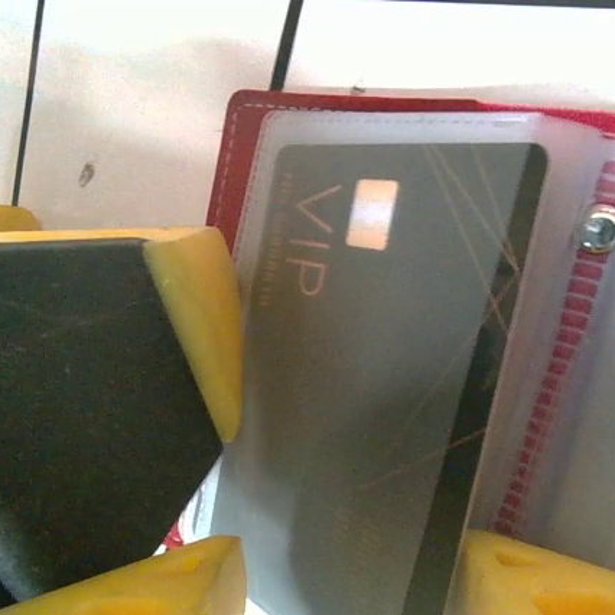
Projected onto the approach axis, the distance from the fingertips to the black VIP credit card at x=394, y=244 comes to 2 cm.
According to the wrist camera, the black VIP credit card at x=394, y=244 sits relative to the claw's center line at 5 cm up.
